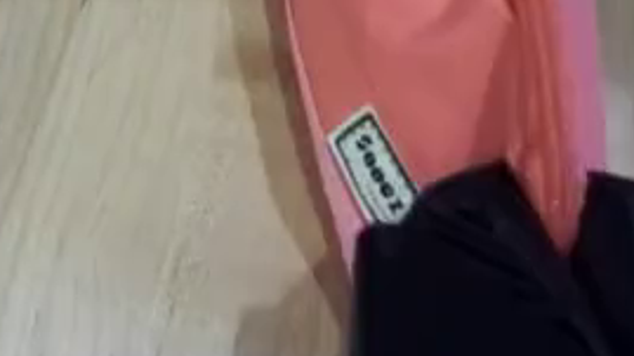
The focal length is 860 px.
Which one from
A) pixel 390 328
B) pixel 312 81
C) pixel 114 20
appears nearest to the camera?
pixel 390 328

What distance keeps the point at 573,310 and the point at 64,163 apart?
0.529 ft

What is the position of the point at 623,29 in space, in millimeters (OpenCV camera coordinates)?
(116, -56, 319)

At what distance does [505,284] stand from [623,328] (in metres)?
0.021

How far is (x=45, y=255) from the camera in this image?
0.798 feet

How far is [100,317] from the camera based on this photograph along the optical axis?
0.241 meters

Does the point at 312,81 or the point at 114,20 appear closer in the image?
the point at 312,81

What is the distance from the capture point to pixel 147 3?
10.95 inches

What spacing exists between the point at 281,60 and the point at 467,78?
10.1 centimetres

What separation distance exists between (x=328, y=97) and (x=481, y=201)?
56 millimetres

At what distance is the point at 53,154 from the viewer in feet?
0.832

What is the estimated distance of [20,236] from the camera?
244 mm

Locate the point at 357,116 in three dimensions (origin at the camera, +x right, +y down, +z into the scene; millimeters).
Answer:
(10, -15, 208)

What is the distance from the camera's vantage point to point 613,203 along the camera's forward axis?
172mm

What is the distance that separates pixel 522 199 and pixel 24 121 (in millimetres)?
152

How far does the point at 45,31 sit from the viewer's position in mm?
267

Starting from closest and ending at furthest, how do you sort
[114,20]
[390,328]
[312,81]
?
1. [390,328]
2. [312,81]
3. [114,20]

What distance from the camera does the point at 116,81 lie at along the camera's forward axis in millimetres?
266

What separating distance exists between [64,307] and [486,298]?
0.136m

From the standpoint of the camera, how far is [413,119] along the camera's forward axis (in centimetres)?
20.1

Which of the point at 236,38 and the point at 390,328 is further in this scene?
the point at 236,38

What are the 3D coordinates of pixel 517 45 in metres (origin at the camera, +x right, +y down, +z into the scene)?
(0.044, -0.029, 0.188)

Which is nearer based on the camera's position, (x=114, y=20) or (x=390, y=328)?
(x=390, y=328)
